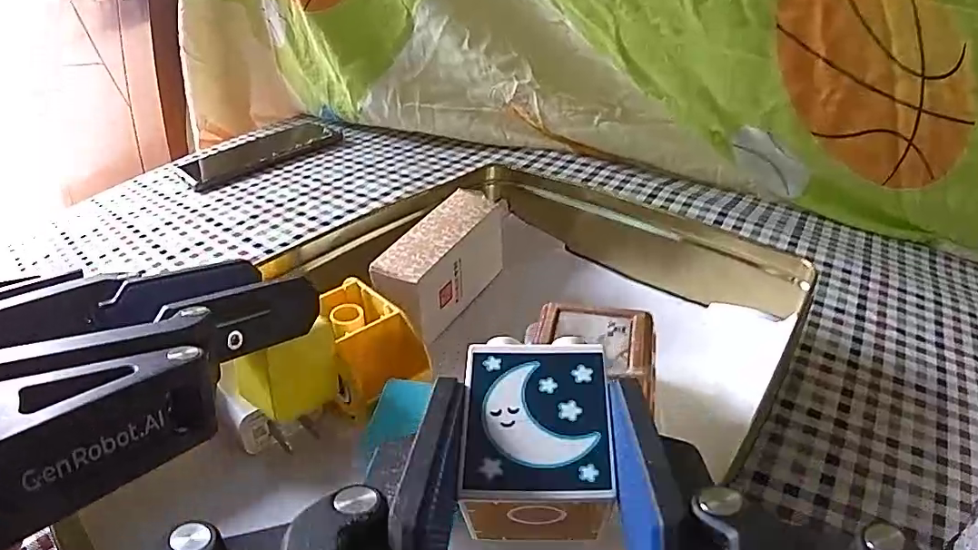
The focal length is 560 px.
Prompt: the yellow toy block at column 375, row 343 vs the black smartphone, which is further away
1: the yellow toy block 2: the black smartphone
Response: 2

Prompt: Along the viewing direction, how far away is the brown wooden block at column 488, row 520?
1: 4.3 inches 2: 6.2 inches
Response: 1

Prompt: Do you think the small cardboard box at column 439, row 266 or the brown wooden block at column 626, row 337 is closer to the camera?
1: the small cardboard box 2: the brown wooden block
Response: 2

